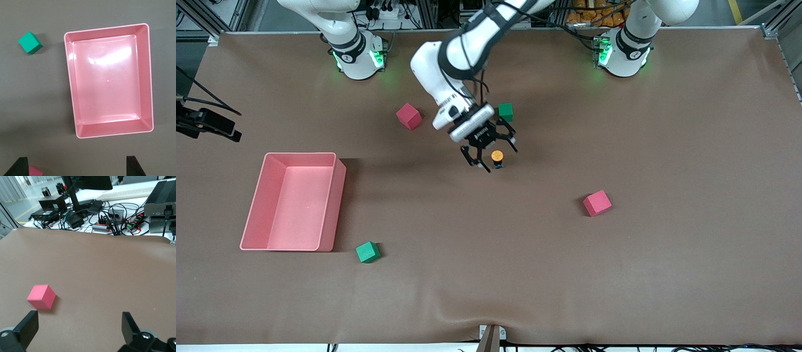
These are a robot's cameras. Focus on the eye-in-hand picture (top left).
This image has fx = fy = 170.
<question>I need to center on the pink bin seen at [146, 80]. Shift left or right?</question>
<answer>right</answer>
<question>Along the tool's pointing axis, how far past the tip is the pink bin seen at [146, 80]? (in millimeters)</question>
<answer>around 371 mm</answer>
